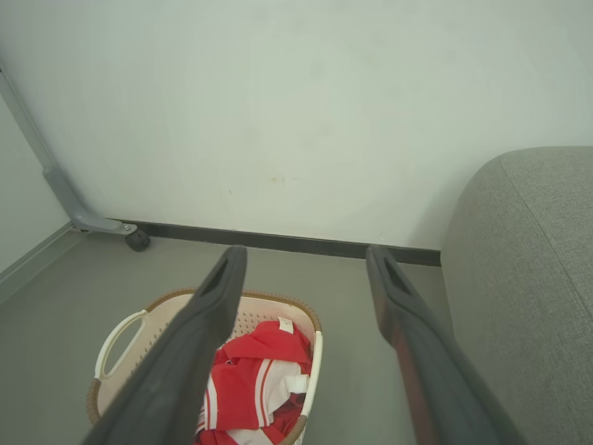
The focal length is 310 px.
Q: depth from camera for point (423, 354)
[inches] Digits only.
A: 2.6
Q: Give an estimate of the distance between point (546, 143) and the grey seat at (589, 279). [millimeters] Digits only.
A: 359
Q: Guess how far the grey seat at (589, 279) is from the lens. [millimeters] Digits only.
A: 231
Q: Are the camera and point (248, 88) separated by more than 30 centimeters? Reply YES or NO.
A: YES
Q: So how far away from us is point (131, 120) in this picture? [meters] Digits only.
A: 0.724
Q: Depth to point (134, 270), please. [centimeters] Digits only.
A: 81.7
